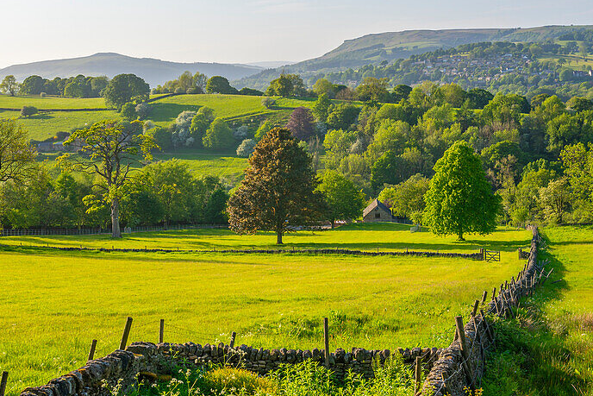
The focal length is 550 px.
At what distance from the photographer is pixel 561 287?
91.4 ft

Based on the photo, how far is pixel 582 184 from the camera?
220 ft

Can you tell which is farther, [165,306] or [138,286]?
[138,286]

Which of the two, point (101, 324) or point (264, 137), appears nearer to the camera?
point (101, 324)

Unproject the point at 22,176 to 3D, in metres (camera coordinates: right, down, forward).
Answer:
(-28.97, -2.27, 56.50)

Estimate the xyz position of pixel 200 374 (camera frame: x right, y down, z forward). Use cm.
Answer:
(-212, 388, 1197)

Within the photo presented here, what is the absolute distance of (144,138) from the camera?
6667cm

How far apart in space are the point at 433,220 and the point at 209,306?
40754 mm

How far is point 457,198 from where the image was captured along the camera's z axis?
58295 millimetres

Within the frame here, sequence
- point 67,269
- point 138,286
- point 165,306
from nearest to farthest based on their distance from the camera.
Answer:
point 165,306
point 138,286
point 67,269

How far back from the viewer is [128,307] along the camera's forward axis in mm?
23957

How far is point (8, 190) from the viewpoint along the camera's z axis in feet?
248

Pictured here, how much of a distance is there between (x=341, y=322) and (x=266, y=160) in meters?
45.6

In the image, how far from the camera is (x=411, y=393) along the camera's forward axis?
9.83 meters

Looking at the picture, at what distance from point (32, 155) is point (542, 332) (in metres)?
55.7

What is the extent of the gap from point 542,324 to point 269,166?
49152 millimetres

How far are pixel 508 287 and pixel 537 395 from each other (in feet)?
36.1

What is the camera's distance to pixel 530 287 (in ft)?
80.0

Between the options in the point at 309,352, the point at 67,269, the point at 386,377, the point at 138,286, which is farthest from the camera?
the point at 67,269

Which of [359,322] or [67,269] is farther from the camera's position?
[67,269]

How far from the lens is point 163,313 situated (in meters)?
22.4

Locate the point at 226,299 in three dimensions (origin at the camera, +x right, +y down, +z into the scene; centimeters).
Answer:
(-337, 485, 2596)

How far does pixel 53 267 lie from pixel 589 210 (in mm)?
60553
